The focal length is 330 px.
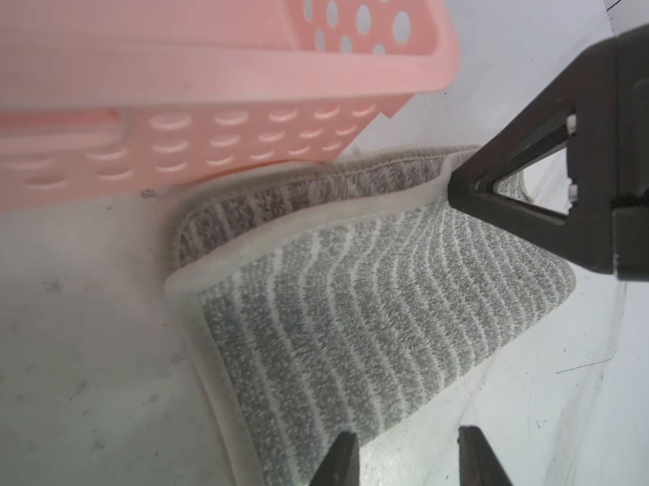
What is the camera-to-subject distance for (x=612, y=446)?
0.685 ft

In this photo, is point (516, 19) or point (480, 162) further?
point (516, 19)

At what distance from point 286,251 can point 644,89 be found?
11.9 cm

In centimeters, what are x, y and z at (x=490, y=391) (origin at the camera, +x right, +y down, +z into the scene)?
(9.6, 8.1, 17.2)

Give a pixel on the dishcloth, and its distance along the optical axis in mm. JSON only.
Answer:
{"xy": [369, 317], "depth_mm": 145}

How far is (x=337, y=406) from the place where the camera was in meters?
0.134

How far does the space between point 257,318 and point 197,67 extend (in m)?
0.083

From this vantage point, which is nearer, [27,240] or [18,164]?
[18,164]

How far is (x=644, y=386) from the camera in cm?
24.3

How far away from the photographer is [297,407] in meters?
0.130

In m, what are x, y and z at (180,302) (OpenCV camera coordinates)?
(-0.046, 0.019, 0.122)

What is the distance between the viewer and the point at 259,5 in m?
0.168

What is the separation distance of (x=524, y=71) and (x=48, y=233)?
319 millimetres

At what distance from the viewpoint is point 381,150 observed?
17.3cm

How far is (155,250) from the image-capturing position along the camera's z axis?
13.0 cm

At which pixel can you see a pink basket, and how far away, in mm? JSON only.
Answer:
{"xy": [166, 83], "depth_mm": 70}

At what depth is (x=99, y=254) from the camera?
125 mm

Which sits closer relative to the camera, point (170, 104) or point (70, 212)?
point (170, 104)

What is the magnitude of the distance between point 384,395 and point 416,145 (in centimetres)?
12.6
